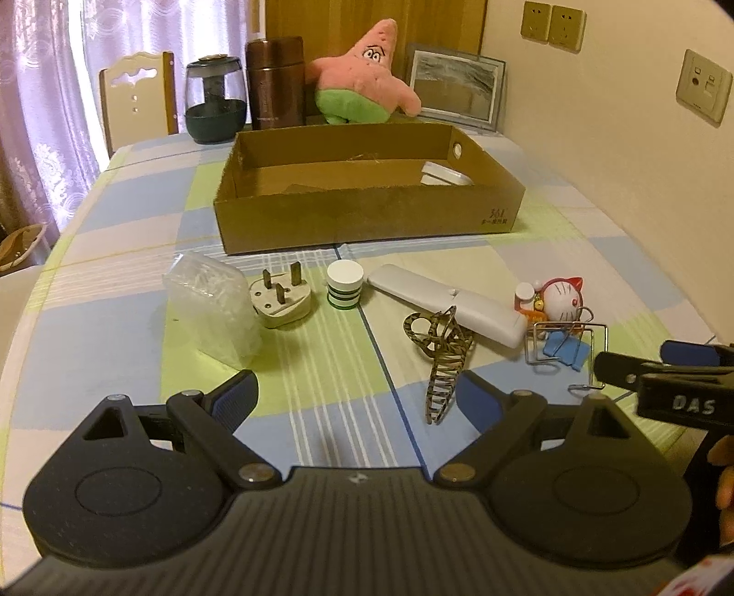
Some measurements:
* **the spot at pixel 310,204 distance from viewpoint (cm):** 31.1
* **measured depth of the spot at pixel 626,337 (cm):** 27.4
* **spatial distance the spot at pixel 445,25 to the spot at pixel 626,337 (cm):** 72.0
* **more remote of the spot at pixel 395,163 and the spot at pixel 211,310:** spot at pixel 395,163
